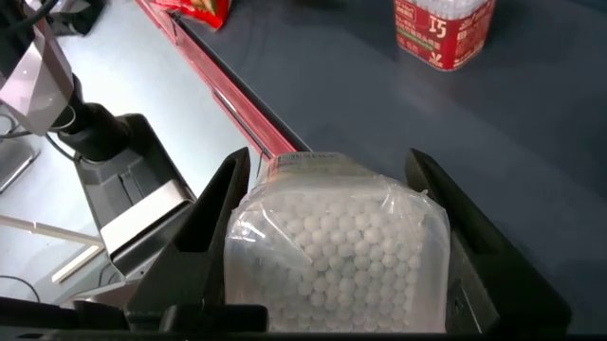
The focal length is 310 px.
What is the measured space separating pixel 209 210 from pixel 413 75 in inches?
11.30

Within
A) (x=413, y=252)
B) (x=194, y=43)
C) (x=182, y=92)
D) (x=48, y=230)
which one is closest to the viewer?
(x=413, y=252)

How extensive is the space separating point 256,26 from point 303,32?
7.9 centimetres

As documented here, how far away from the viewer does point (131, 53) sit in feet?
6.992

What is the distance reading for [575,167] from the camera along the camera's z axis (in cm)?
23.9

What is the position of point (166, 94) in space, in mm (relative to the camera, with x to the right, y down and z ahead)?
(-812, -454, 1859)

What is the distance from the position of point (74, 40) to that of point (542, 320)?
3.177 m

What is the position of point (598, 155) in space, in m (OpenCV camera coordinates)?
(0.229, -0.011, 0.237)

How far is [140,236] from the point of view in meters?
0.475

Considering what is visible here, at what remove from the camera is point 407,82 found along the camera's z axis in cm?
31.8

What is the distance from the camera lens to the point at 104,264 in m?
1.540

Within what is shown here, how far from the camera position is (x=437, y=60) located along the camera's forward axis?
1.000 ft

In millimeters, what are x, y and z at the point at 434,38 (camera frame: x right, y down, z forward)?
(123, -122, 286)

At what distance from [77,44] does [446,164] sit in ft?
9.815

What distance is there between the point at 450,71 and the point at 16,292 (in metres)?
2.305

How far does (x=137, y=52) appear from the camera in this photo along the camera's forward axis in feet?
6.946

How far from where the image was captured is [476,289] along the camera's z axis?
7.3 centimetres

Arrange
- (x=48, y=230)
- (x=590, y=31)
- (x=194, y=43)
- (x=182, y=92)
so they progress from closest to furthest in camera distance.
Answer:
(x=590, y=31), (x=194, y=43), (x=48, y=230), (x=182, y=92)

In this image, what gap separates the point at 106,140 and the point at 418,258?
57.3 cm

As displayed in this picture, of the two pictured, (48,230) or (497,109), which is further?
(48,230)

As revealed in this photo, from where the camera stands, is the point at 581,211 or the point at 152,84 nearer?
the point at 581,211

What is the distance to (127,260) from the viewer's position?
1.543 feet

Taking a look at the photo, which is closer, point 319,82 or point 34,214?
point 319,82
